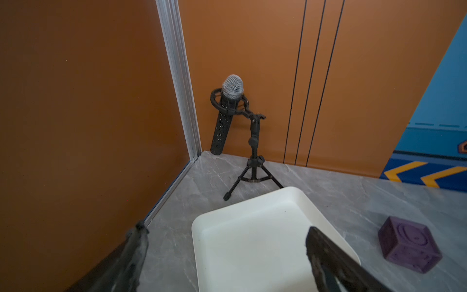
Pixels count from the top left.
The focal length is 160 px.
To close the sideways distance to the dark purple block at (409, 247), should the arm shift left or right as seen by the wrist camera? right
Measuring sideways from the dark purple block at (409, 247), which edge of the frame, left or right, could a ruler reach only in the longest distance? left
